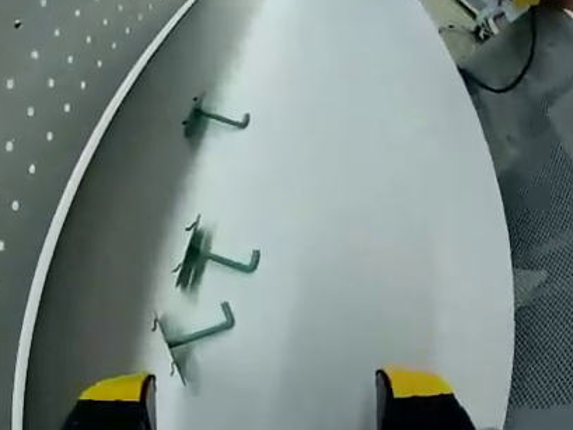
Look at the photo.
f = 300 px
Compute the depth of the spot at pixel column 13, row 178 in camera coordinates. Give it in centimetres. Approximately 11.6 centimeters.
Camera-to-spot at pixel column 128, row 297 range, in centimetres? Approximately 15.6 centimeters.
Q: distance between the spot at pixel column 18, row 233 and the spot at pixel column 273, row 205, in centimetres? My estimate is 16.8 centimeters.
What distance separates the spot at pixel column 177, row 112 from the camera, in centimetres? Close to 21.9 centimeters.
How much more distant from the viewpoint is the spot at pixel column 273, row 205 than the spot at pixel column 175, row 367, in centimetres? Just about 5.2 centimeters.
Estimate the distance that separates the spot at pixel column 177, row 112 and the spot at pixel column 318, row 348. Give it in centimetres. Just about 20.2 centimeters.
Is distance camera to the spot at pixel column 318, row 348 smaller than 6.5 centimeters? no
